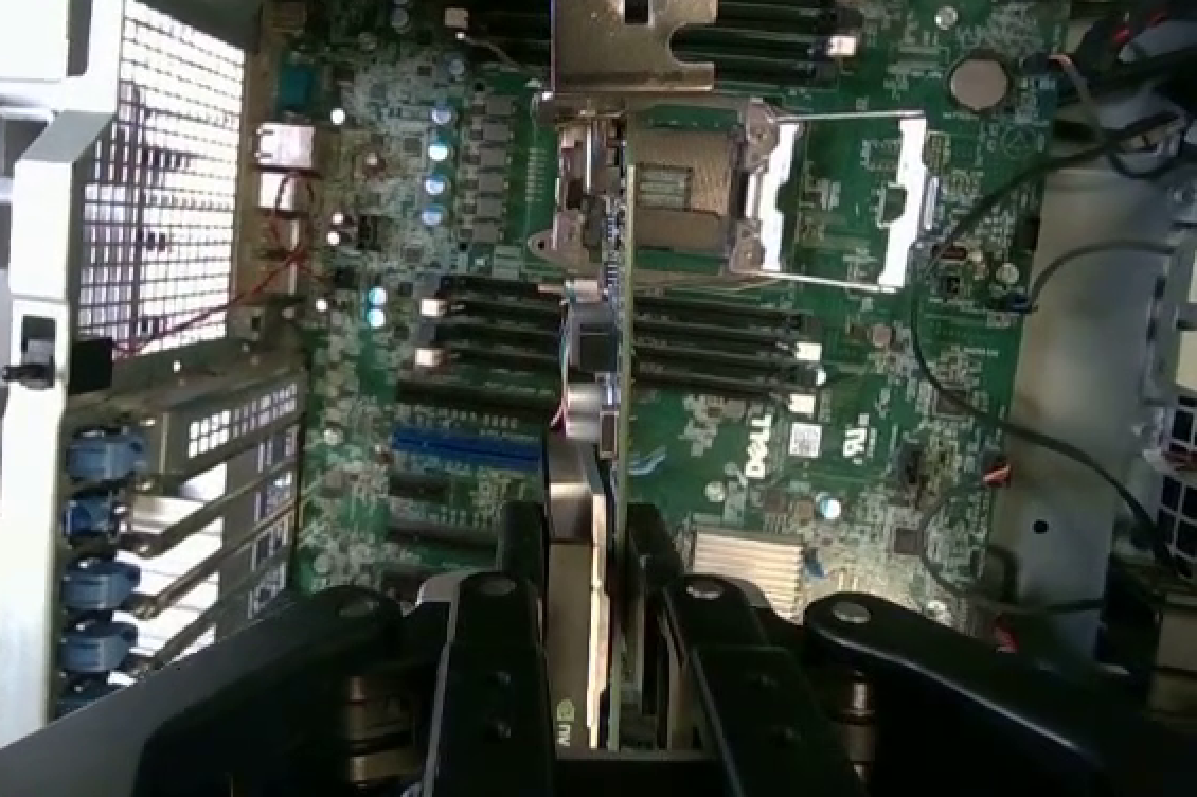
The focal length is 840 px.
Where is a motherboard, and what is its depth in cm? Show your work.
Pixel: (795, 446)
Edges: (296, 266), (1010, 298)
Size in pixels = sqrt((1010 - 296)**2 + (298 - 266)**2) = 715 px
Actual size ~ 28.1 cm
Depth = focal length * actual size / size in pixels = 840 * 28.1 / 715 = 33.0 cm
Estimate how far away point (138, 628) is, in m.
0.264
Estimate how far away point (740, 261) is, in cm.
32.6
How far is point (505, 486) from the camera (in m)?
0.354
